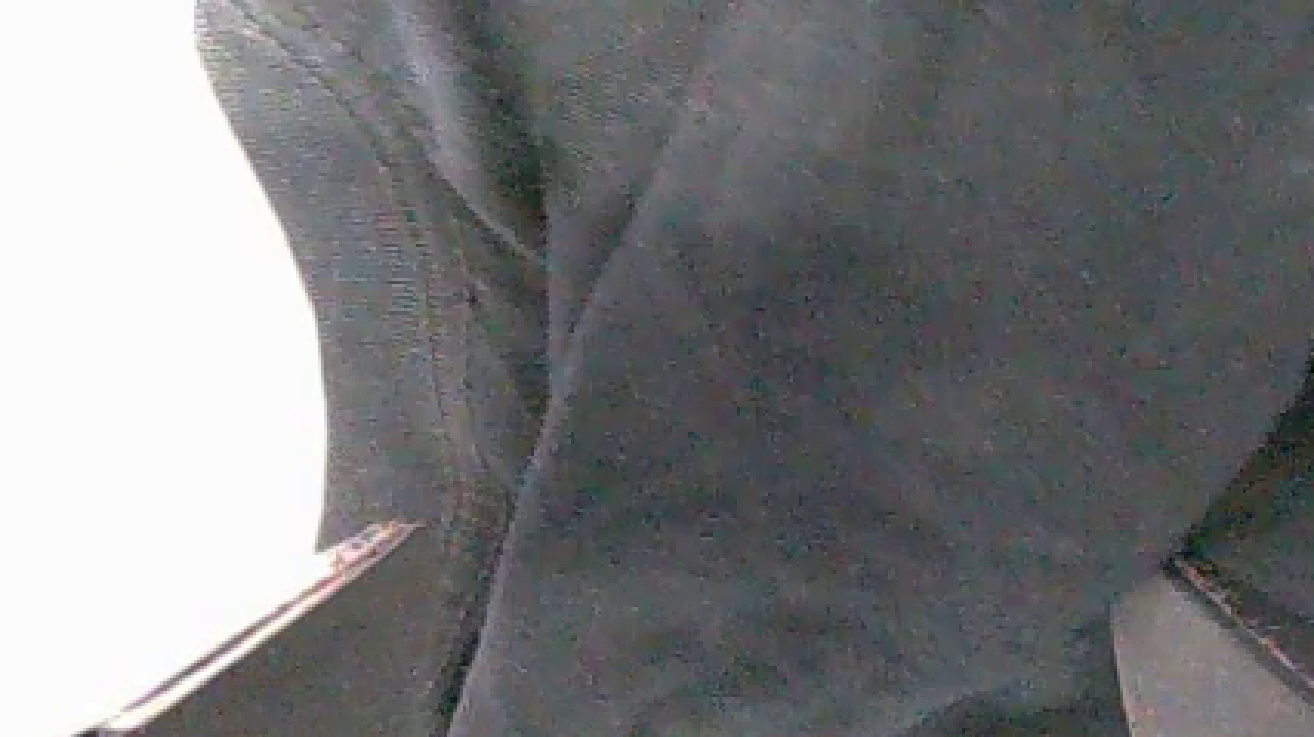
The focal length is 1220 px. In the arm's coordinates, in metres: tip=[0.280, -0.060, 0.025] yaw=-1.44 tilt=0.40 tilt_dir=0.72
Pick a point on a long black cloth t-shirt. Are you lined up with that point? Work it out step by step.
Long black cloth t-shirt: pixel (908, 152)
Spot straight below the gripper: (769, 554)
Error right in the image ~ 0.016 m
Error up in the image ~ 0.053 m
Image right, in the arm's axes = (cos(yaw), sin(yaw)) = (cos(-1.44), sin(-1.44)) = (0.130, -0.991)
Image up, in the arm's axes = (-sin(yaw), cos(yaw)) = (0.991, 0.130)
Move = error right * image right + error up * image up = 0.016 * (0.130, -0.991) + 0.053 * (0.991, 0.130) = (0.055, -0.009) m
Target = tip + move = (0.280, -0.060) + (0.055, -0.009) = (0.335, -0.069) m
Length of the move = sqrt(0.055**2 + (-0.009)**2) = 0.056 m
Lined up (within 0.02 m)? 0.056 >= 0.02, so no
